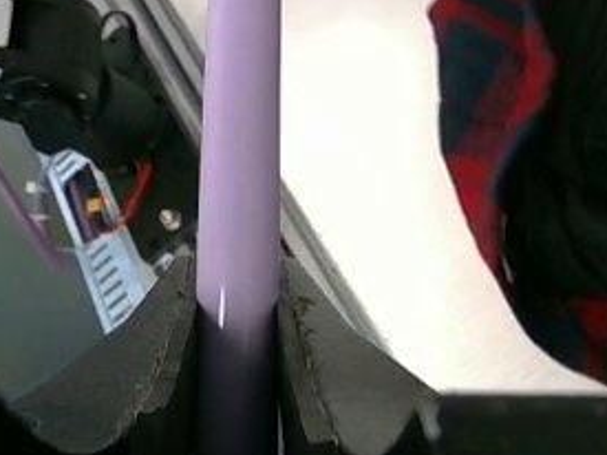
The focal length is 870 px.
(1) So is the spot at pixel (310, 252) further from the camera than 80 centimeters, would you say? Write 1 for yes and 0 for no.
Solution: 0
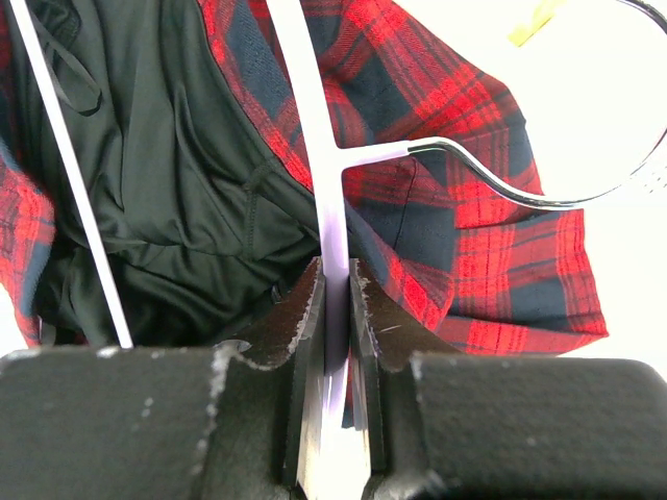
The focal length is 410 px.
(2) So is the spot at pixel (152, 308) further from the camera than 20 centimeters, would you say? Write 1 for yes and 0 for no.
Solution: 1
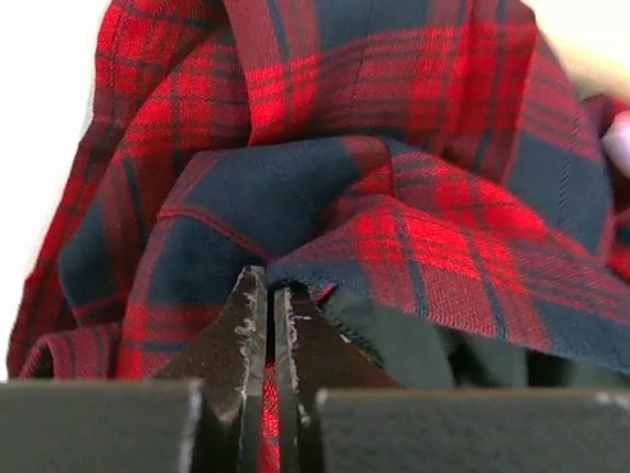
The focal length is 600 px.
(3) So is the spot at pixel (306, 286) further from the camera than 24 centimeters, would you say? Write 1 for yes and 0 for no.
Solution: 0
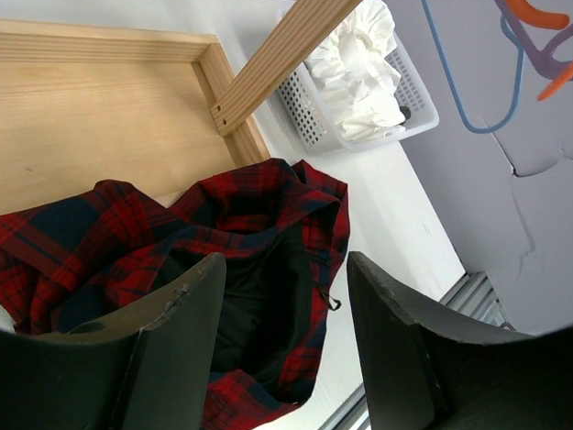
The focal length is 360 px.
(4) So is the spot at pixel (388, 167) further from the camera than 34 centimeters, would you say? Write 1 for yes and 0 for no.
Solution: 1
